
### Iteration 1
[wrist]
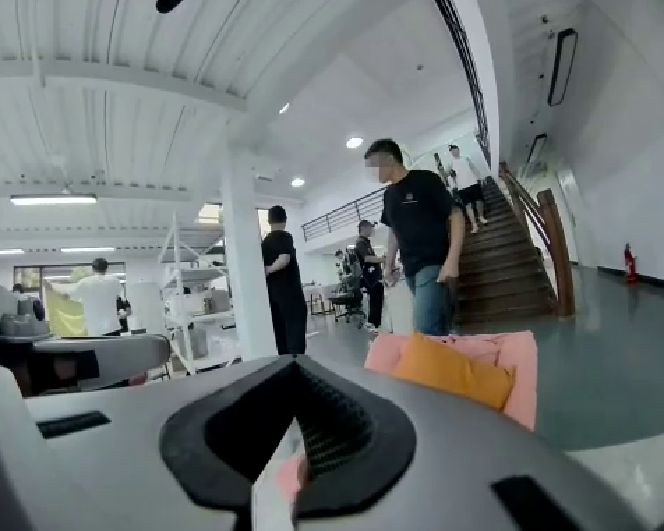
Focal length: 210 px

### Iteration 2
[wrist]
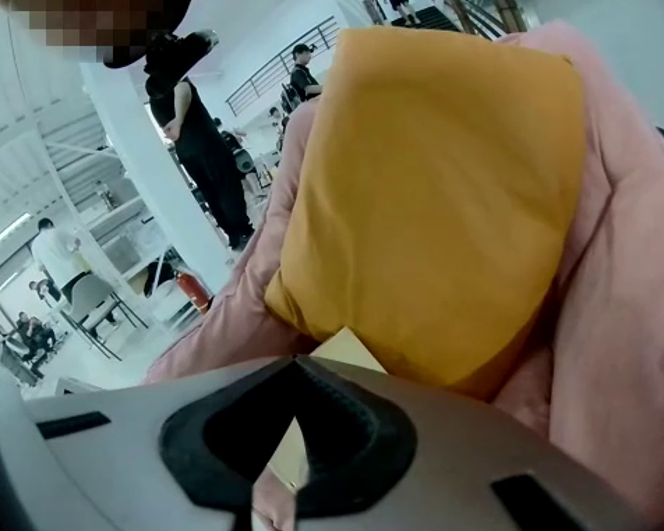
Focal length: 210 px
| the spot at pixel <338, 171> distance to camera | 0.7 ft |
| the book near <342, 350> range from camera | 0.8 ft |
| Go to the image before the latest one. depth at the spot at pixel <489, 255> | 9.7 ft |
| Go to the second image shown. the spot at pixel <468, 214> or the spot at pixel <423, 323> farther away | the spot at pixel <423, 323> |
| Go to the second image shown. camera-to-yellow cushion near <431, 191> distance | 0.6 ft |
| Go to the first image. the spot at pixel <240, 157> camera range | 5.7 ft |
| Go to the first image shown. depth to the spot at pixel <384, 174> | 4.0 ft |
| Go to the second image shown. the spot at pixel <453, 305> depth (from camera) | 0.7 ft |
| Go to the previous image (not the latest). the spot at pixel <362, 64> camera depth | 11.5 ft |
